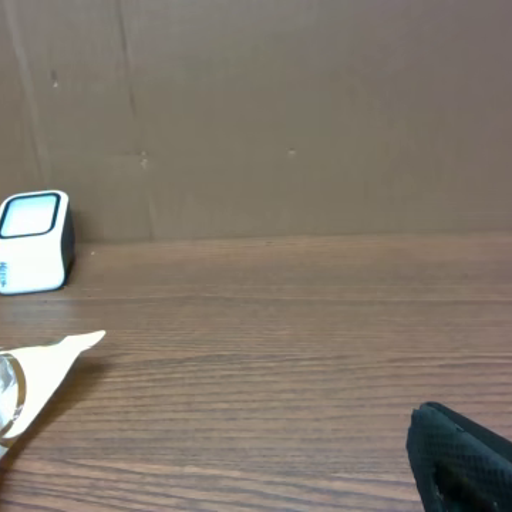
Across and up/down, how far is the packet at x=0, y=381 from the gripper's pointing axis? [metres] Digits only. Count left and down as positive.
+0.141, +0.154
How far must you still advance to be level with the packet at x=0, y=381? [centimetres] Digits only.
19.5
